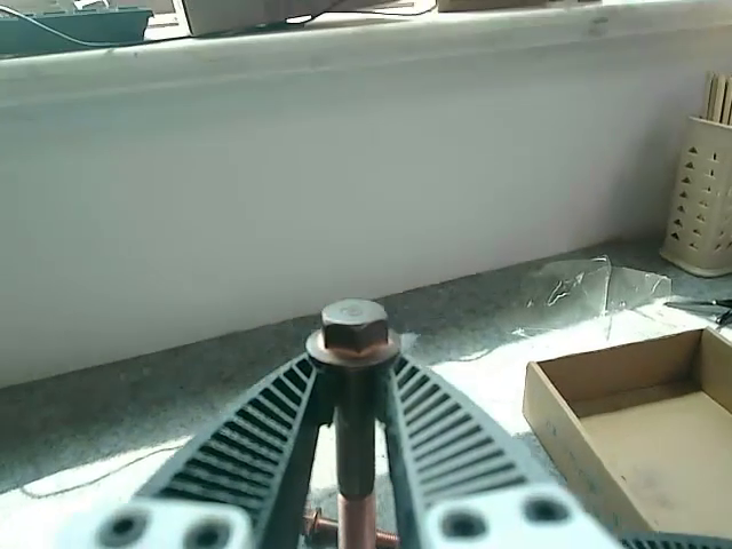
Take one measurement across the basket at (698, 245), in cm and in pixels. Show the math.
True size ≈ 16.3 cm
Edges: (696, 118), (696, 273)
Apparent size = 273 - 118 = 155 px
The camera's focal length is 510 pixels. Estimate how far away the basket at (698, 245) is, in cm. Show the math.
Distance = focal length · true size / apparent size = 510 · 16.3 / 155 = 53.6 cm
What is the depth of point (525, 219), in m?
0.585
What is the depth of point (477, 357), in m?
0.465
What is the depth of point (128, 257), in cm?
46.1
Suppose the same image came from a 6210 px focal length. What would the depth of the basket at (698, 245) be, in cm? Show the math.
Distance = focal length · true size / apparent size = 6210 · 16.3 / 155 = 653.1 cm
